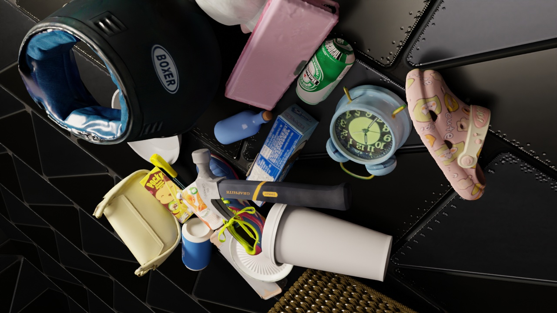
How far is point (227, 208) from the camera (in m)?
0.796
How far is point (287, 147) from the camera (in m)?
0.708
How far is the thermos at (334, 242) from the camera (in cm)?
74.6
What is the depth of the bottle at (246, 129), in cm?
73.9
